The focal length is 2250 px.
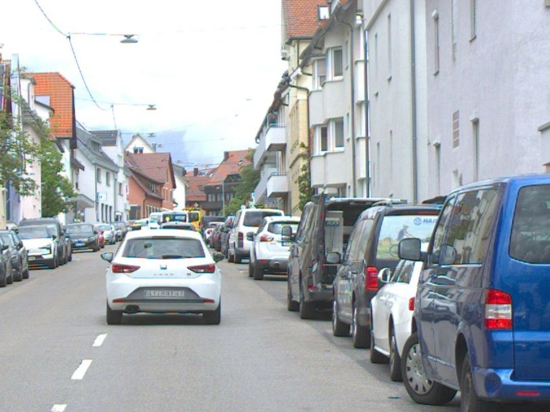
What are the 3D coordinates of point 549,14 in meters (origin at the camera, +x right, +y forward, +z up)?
(4.96, 40.87, 3.43)

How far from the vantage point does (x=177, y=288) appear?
3287 cm

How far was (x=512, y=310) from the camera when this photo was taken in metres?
16.0

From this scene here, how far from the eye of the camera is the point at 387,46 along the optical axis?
6975 cm

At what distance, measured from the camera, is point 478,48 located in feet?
159

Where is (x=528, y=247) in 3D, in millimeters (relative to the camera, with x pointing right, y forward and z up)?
(1786, 15871, -294)

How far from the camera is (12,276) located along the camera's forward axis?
56.7 meters

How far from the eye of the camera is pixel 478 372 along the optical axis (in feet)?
55.7

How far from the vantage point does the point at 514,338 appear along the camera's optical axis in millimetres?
15845

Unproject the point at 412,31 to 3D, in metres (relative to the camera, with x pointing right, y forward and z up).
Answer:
(3.75, 61.78, 4.76)

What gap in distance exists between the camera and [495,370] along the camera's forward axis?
16.2 m

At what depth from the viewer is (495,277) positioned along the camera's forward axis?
52.6 ft
